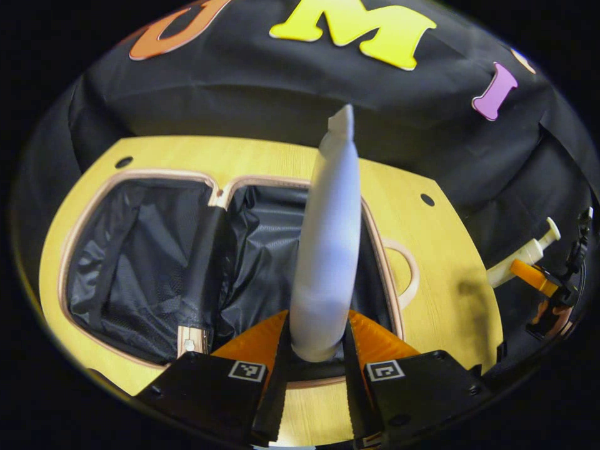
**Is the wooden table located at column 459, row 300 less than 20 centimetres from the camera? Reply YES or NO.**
NO

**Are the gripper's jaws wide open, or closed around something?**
Closed around something

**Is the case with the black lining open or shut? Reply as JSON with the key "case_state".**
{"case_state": "open"}

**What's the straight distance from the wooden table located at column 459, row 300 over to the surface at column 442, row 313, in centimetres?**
7.4 centimetres

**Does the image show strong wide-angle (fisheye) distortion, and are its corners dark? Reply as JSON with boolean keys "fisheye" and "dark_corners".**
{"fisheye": true, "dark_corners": true}

